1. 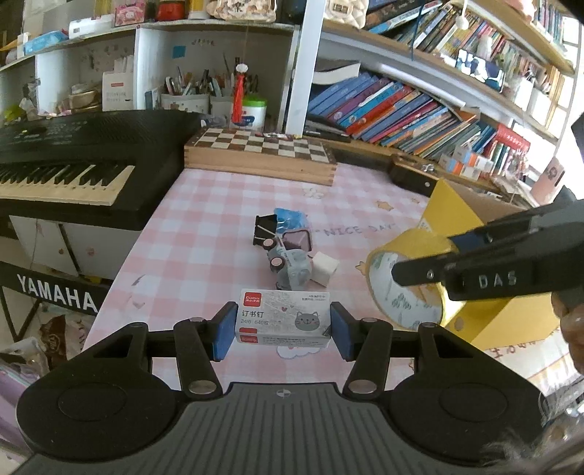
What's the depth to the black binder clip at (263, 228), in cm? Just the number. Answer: 32.6
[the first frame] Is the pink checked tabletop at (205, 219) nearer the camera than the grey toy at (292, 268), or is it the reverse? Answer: grey toy
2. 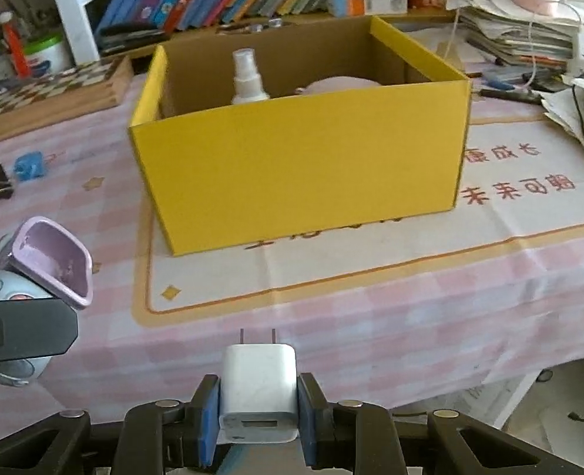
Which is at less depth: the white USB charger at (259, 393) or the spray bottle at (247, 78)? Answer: white USB charger
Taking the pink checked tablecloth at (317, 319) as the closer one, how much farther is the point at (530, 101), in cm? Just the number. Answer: 23.3
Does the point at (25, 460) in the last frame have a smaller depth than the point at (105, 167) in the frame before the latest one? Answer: Yes.
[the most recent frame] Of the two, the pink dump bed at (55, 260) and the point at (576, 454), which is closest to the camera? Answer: pink dump bed at (55, 260)
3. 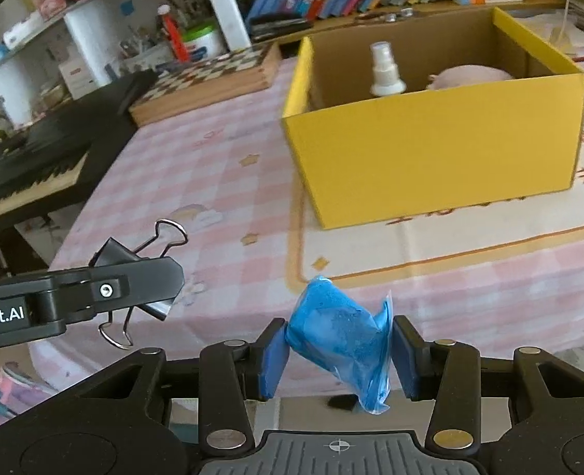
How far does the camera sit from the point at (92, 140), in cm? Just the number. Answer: 69.3
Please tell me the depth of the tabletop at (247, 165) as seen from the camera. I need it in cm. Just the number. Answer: 47.1
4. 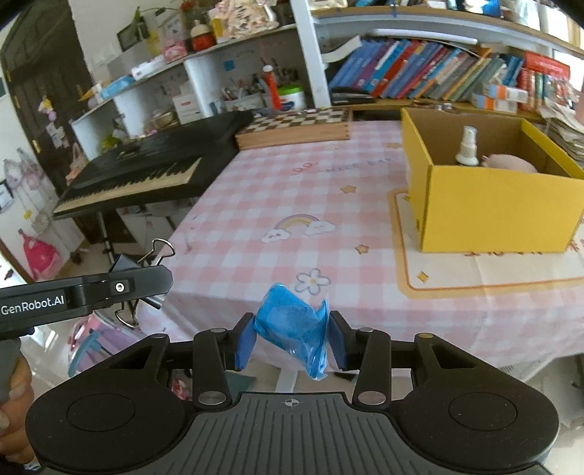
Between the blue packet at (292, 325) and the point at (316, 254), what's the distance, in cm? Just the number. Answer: 21.7
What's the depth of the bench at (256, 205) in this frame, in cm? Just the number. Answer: 45.7
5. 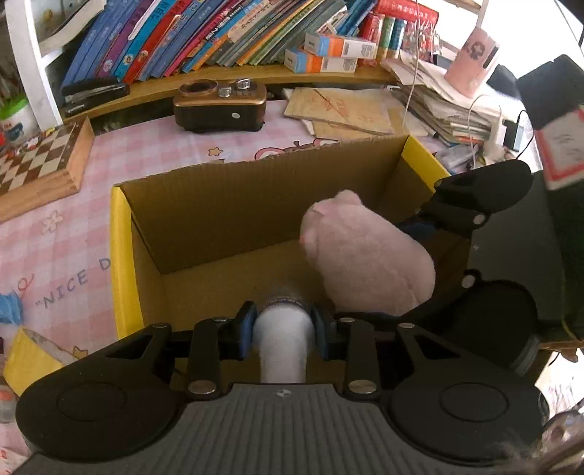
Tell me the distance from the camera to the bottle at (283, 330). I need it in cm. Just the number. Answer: 11.9
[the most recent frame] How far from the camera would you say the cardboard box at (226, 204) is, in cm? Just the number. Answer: 19.5
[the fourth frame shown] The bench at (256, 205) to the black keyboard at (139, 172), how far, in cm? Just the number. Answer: 52.9
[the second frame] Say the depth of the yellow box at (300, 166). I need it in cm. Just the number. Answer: 30.7
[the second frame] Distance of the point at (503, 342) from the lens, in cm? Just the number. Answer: 34.4
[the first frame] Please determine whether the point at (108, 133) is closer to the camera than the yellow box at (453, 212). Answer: No.
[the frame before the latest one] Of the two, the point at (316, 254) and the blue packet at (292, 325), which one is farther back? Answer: point at (316, 254)
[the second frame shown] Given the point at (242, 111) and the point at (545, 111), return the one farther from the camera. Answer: point at (545, 111)
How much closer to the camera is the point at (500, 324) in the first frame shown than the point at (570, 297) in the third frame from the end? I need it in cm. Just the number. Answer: 4.2
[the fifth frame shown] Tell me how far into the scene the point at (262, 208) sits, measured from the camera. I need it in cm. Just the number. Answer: 21.5
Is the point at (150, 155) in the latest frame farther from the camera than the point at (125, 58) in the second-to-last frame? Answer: No.
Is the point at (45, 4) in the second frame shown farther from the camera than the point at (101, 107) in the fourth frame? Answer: No.
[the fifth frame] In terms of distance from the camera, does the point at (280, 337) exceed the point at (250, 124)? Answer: No.
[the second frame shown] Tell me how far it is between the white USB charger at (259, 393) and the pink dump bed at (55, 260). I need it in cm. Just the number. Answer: 8.5
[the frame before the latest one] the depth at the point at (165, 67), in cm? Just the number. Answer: 71.1
